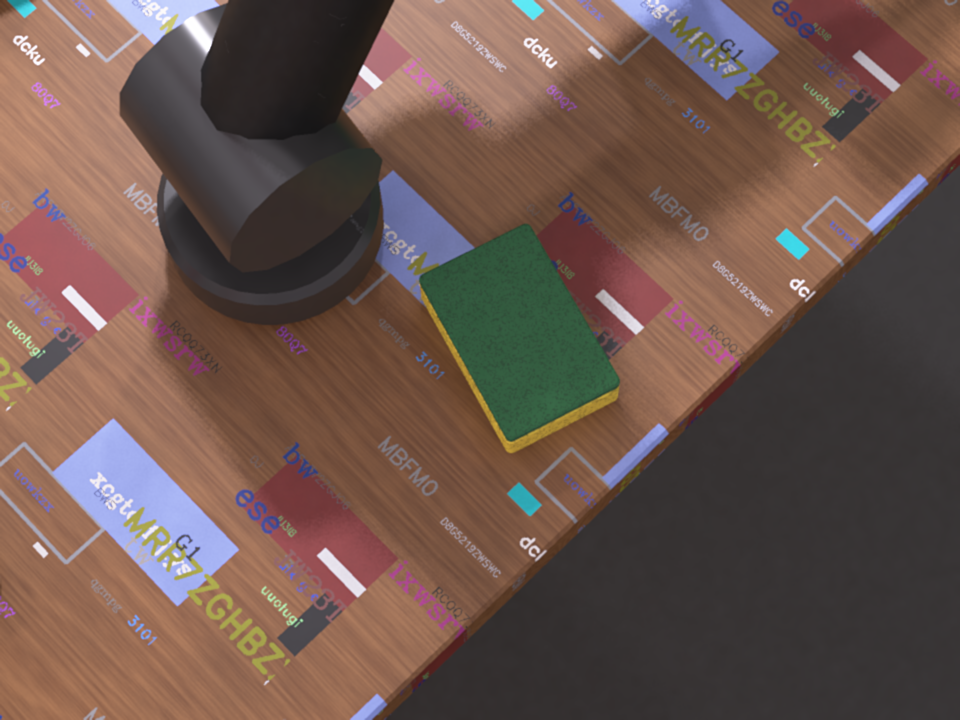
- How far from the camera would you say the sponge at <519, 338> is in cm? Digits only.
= 94.2
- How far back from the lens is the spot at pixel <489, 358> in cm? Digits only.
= 93.9
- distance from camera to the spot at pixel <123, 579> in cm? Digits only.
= 93.5
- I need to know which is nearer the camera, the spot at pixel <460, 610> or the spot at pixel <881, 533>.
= spot at pixel <460, 610>
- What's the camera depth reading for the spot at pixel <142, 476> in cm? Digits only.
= 95.0
